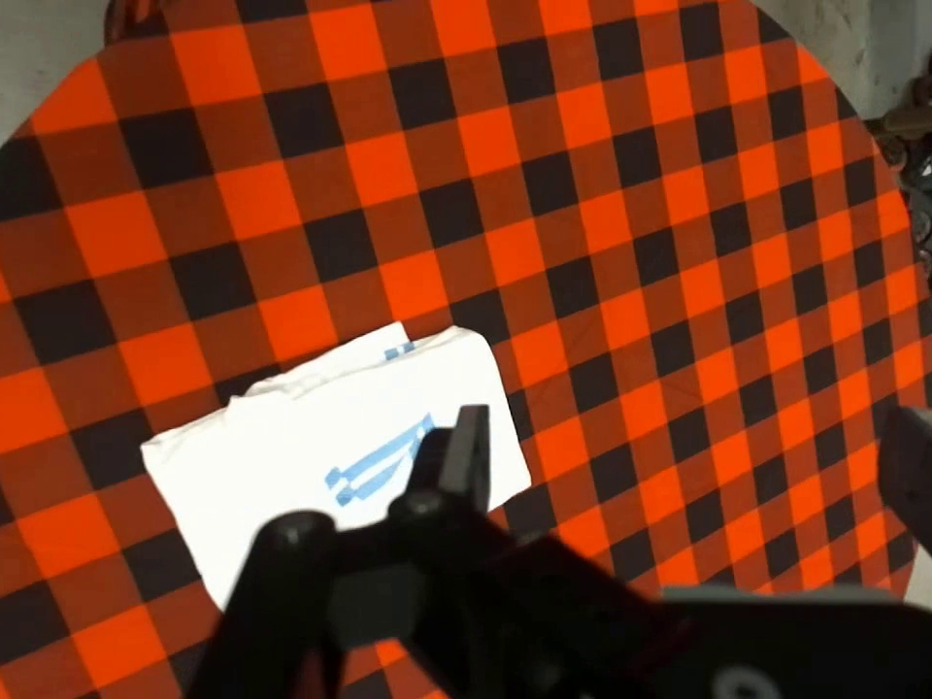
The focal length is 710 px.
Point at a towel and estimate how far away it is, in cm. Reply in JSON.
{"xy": [267, 478], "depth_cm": 45.7}
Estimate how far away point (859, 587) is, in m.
0.735
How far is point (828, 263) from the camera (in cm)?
65.1
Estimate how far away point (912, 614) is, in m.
0.095
